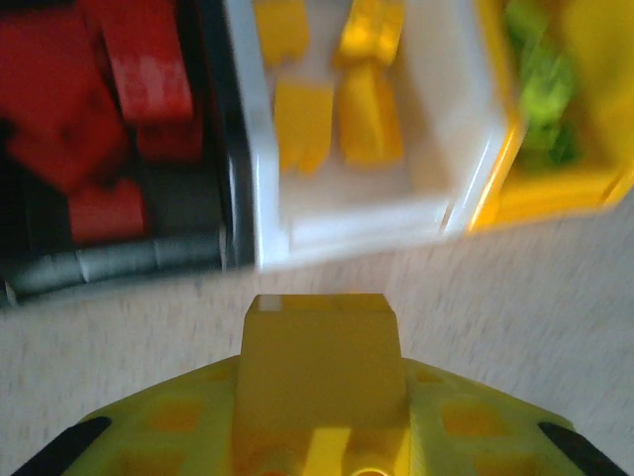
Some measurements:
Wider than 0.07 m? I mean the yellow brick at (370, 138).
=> No
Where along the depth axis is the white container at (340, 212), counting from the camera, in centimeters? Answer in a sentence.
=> From the lens, the white container at (340, 212) is about 19.1 cm away.
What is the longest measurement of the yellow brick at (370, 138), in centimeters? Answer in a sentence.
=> Taking its longest dimension, the yellow brick at (370, 138) measures about 6.0 cm.
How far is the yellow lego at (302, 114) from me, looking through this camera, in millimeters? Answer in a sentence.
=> Seen from the camera, the yellow lego at (302, 114) lies at a depth of 205 mm.
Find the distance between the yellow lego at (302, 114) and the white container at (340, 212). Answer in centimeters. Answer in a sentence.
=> Measured in 3D, the distance from the yellow lego at (302, 114) to the white container at (340, 212) is 5.8 cm.
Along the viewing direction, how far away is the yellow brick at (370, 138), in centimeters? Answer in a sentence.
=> From the lens, the yellow brick at (370, 138) is about 21.2 cm away.
